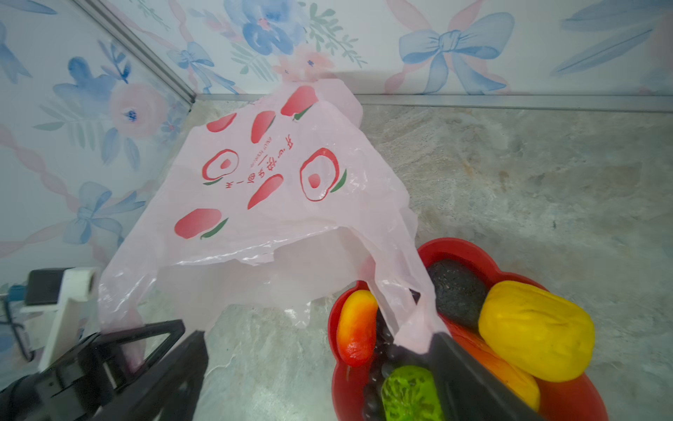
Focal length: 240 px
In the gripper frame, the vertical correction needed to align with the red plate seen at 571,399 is 16 cm down.
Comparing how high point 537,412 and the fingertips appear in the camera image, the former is lower.
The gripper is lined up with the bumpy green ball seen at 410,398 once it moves 8 cm to the right and 15 cm down.
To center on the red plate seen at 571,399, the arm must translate right.
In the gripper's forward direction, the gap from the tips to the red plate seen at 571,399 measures 6 cm.
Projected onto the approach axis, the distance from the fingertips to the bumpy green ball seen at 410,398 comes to 5 cm.
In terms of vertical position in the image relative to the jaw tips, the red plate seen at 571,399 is further down.
